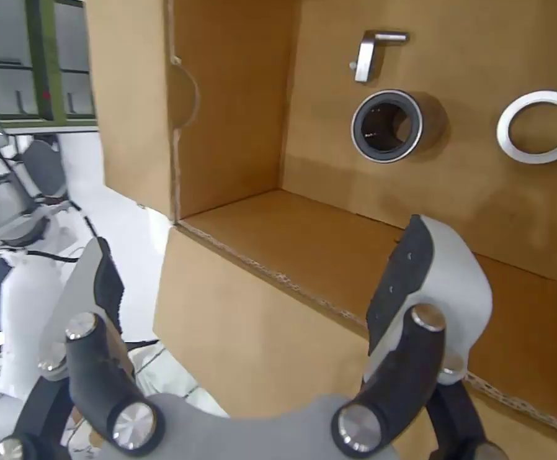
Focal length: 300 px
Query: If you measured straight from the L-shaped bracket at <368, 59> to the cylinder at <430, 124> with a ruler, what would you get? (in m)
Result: The real-world distance between the L-shaped bracket at <368, 59> and the cylinder at <430, 124> is approximately 0.084 m.
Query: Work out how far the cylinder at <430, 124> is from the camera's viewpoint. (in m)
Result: The z-distance from the camera to the cylinder at <430, 124> is 0.214 m.
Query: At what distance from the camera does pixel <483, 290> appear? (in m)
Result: The distance from the camera to pixel <483, 290> comes out to 0.078 m.
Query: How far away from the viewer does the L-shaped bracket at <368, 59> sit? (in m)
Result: In camera coordinates, the L-shaped bracket at <368, 59> has a depth of 0.246 m.
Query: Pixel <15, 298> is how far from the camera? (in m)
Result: The depth of pixel <15, 298> is 0.374 m.
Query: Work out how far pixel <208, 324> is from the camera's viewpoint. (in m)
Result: In camera coordinates, pixel <208, 324> has a depth of 0.250 m.
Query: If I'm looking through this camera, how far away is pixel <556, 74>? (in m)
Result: Pixel <556, 74> has a depth from the camera of 0.192 m.
